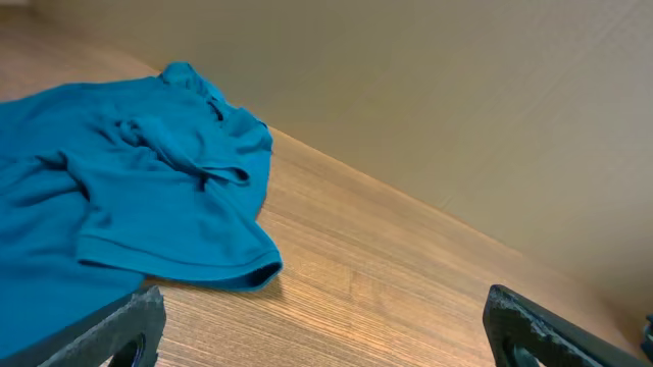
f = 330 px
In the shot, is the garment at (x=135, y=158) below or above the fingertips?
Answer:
In the shot, the garment at (x=135, y=158) is above the fingertips.
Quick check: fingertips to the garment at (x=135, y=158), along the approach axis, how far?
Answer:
24.0 centimetres more.
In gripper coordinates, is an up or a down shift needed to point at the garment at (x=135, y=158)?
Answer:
Shift down.
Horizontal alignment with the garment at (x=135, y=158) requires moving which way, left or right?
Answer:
From what I can see, left.
